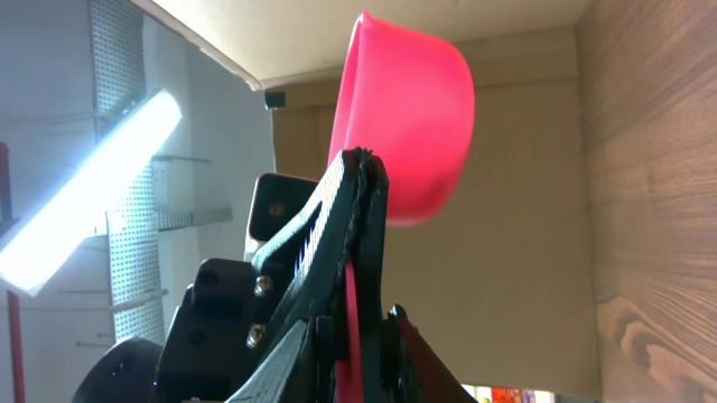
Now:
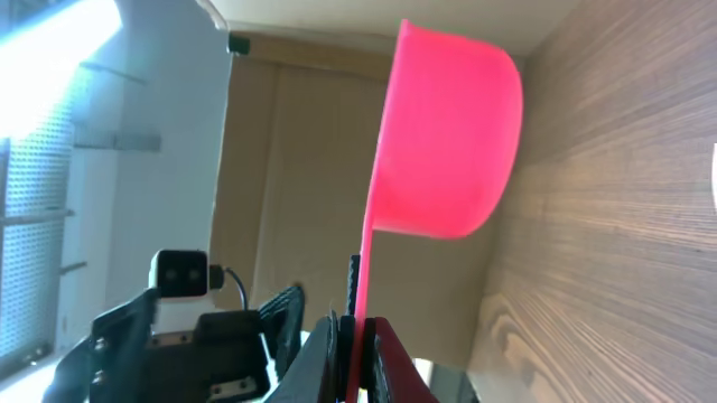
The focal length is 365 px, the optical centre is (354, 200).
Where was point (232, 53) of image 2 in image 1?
[271, 108]
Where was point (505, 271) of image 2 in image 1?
[618, 268]
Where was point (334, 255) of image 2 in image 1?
[412, 287]
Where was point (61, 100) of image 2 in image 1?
[143, 193]
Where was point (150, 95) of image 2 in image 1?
[215, 171]
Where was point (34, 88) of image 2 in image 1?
[119, 188]
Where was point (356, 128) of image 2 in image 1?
hidden
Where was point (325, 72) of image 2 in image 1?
hidden
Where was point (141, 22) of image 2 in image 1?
[197, 110]
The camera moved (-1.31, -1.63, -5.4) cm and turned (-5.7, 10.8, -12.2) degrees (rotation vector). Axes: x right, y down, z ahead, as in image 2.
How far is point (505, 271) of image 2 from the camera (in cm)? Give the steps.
Same point in image 1: (618, 268)
Lens distortion: small
With the camera's turn undone = (618, 268) rotated by (5.7, -10.8, 12.2) degrees = (508, 267)
Shift in y = 267 - 271 = -4 px, too small to triangulate
Depth by eye: about 77.3 cm
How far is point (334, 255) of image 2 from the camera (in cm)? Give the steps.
Same point in image 1: (412, 287)
Lens distortion: small
With the camera's turn undone = (412, 287) rotated by (5.7, -10.8, 12.2) degrees = (327, 252)
Shift in x = 327 - 334 = -7 px, too small to triangulate
Depth by eye: about 95.3 cm
